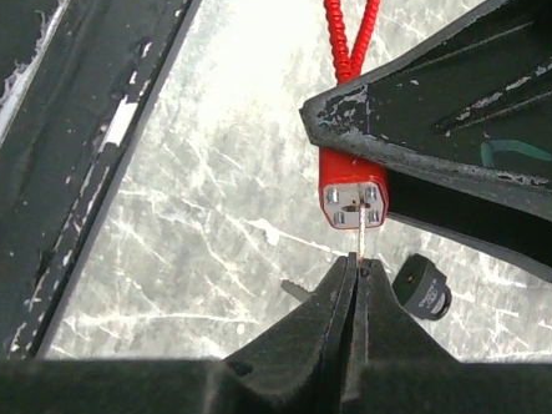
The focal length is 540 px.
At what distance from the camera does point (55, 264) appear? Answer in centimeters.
37.3 cm or so.

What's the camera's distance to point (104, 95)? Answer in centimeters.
About 36.3 cm from the camera.

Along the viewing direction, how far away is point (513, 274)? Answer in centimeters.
That's 65.3 cm.

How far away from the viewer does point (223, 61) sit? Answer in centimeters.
39.6 cm, roughly.

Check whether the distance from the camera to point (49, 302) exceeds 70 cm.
No.

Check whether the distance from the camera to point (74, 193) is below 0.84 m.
Yes.

